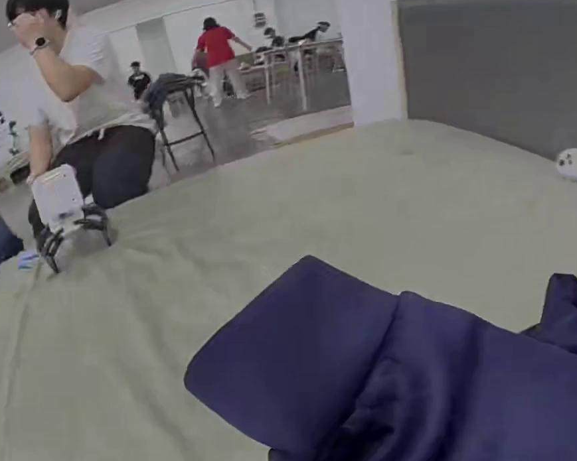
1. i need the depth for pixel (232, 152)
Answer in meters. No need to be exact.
Looks like 3.24 m.
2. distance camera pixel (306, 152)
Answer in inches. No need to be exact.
About 38 in from the camera.
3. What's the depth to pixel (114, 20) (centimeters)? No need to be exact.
Close to 673 cm.
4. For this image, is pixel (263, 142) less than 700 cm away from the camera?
yep
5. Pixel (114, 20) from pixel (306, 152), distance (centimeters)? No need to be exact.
That's roughly 805 cm.
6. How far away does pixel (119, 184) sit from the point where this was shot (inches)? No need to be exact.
44 in from the camera.
